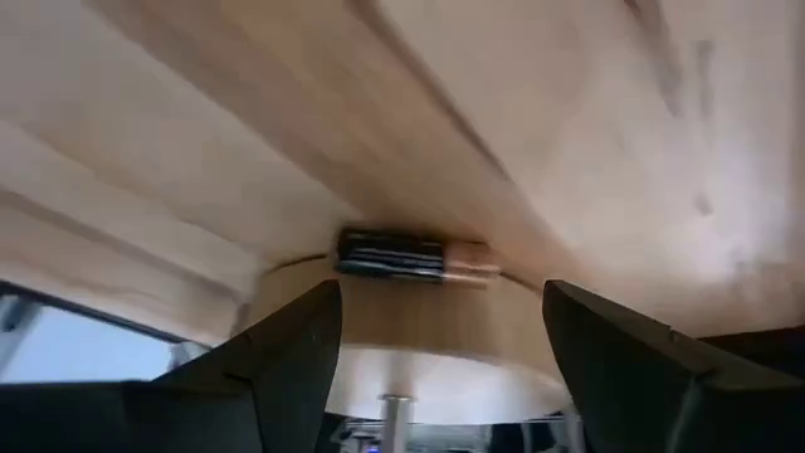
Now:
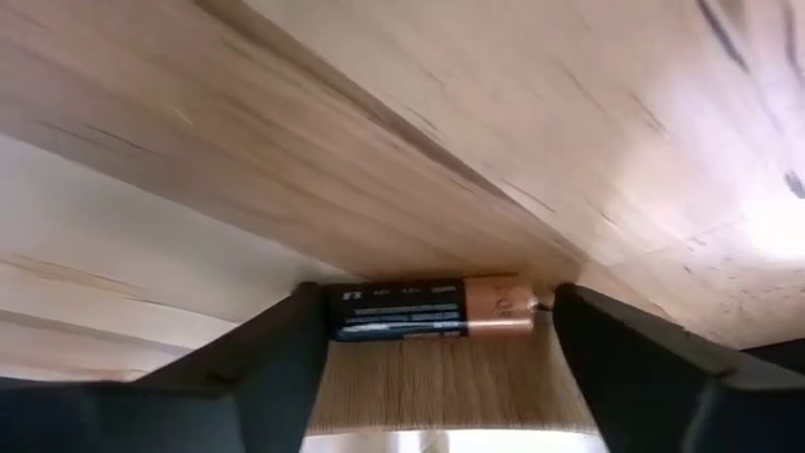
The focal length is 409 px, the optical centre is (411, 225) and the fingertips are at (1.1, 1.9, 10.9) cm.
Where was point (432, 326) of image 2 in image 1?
[415, 271]
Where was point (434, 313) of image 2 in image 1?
[419, 261]
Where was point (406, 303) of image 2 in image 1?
[400, 250]
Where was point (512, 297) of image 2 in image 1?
[480, 259]
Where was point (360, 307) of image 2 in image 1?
[363, 246]
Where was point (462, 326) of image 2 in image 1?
[439, 276]
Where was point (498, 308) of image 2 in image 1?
[468, 266]
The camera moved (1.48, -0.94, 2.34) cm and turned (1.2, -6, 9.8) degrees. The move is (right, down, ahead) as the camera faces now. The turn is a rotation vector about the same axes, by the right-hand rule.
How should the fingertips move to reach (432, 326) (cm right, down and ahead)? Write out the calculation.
Match in image 1: (415, 271)
Lens distortion: small
Without the rotation = (415, 271) rotated by (-1.2, 6, -9.8) degrees = (467, 275)
Parallax in y = 275 - 326 = -51 px
Pixels from centre = 275 - 225 = 50 px
Depth = (focal length * move down - pixels from centre * move ahead) / parallax = (409 * (-0.94) - 50 * 2.34) / (-51) = (-384.46 - 117) / (-51) = -501.46 / (-51) = 9.8 cm
Right of the camera = (x - centre x) * depth / focal length = (432 - 411) * 9.8 / 409 = 0.5 cm
Down from the camera = (y - centre y) * depth / focal length = (326 - 225) * 9.8 / 409 = 2.4 cm
Offset = (right, down, depth) - fingertips = (0.5, 2.4, 9.8) - (1.1, 1.9, 10.9) = (-0.6, 0.5, -1.1) cm
Between the fingers? yes
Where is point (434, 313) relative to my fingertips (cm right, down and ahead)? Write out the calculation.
Match in image 1: (419, 261)
Lens distortion: small
Without the rotation = (419, 261) rotated by (-1.2, 6, -9.8) degrees = (469, 264)
Parallax in y = 264 - 313 = -49 px
Pixels from centre = 264 - 225 = 39 px
Depth = (focal length * move down - pixels from centre * move ahead) / parallax = (409 * (-0.94) - 39 * 2.34) / (-49) = (-384.46 - 91.26) / (-49) = -475.72 / (-49) = 9.7 cm
Right of the camera = (x - centre x) * depth / focal length = (434 - 411) * 9.7 / 409 = 0.5 cm
Down from the camera = (y - centre y) * depth / focal length = (313 - 225) * 9.7 / 409 = 2.1 cm
Offset = (right, down, depth) - fingertips = (0.5, 2.1, 9.7) - (1.1, 1.9, 10.9) = (-0.6, 0.2, -1.2) cm
Between the fingers? yes
